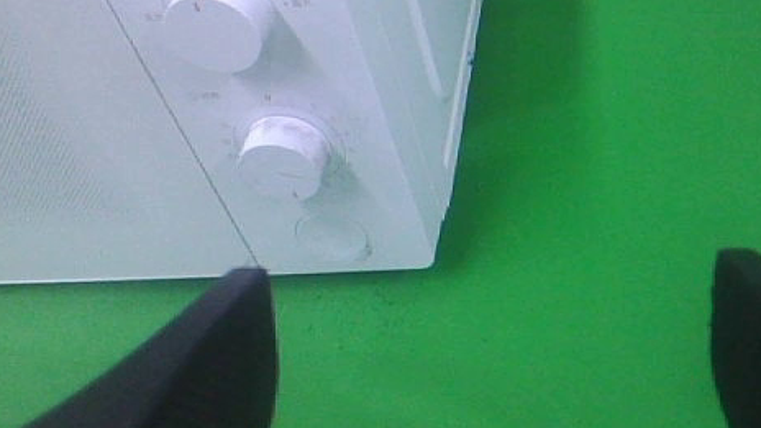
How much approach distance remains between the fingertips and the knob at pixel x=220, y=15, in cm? 19.1 centimeters
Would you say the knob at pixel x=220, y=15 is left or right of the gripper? Left
